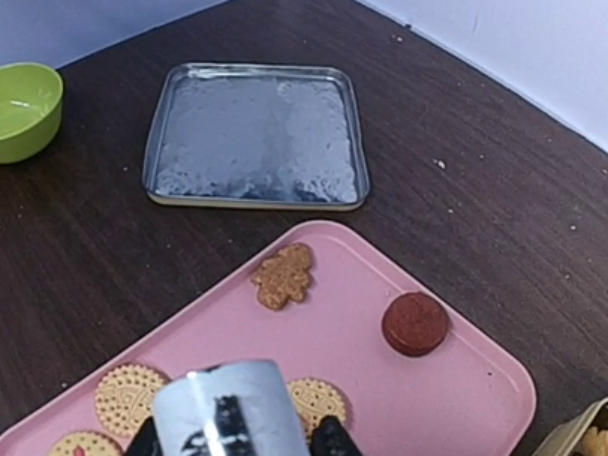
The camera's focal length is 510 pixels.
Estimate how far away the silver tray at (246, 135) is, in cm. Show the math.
Real size ≈ 19.1 cm
Edge pixels: (150, 133), (359, 139)
Size in the image = sqrt((359 - 150)^2 + (139 - 133)^2) = 209 px
Depth = focal length * real size / size in the image = 510 * 19.1 / 209 = 46.6 cm
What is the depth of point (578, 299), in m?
0.333
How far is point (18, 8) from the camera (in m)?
0.521
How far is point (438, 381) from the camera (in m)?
0.294
